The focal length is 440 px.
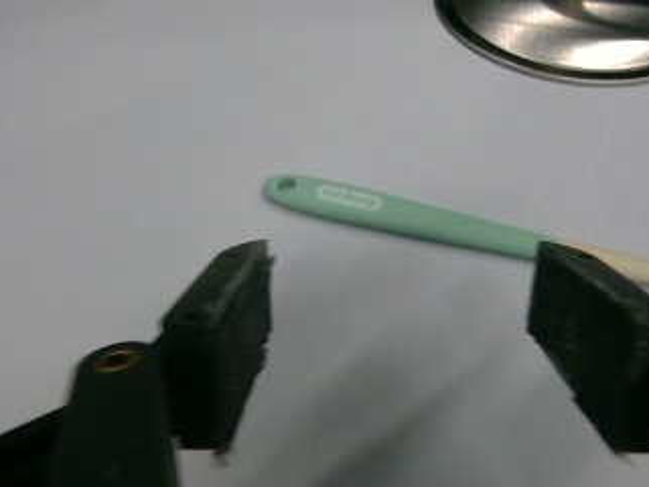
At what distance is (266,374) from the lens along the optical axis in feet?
0.461

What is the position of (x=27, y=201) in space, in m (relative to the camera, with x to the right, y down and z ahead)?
(-0.122, -0.017, 0.193)

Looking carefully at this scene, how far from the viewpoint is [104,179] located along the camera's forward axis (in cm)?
19.6

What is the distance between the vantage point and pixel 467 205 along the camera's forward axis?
16.6 cm

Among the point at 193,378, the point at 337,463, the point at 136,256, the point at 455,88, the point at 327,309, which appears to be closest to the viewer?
the point at 193,378

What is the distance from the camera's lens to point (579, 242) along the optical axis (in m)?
0.150

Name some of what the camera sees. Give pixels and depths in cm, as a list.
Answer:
- brush (408,216): 15.9 cm

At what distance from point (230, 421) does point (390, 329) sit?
79 mm

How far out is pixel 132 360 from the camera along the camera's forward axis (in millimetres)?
68

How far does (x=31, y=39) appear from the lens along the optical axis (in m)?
0.263

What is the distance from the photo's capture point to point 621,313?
0.067 m

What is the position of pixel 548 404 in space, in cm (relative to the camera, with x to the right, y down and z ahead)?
(6.7, 4.8, 12.5)

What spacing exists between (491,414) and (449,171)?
0.095 meters

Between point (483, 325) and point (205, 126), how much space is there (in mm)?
149

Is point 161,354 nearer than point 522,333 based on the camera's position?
Yes

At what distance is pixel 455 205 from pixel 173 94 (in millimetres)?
149

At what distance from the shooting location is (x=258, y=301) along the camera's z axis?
91mm

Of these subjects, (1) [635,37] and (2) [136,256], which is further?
(1) [635,37]
